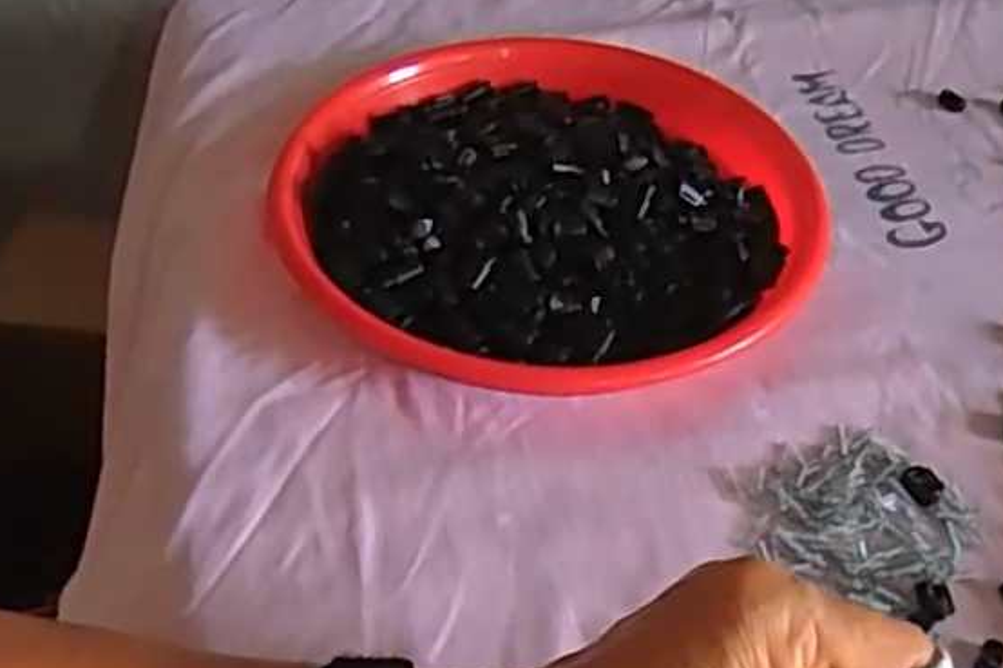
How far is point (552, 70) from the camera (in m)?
0.537
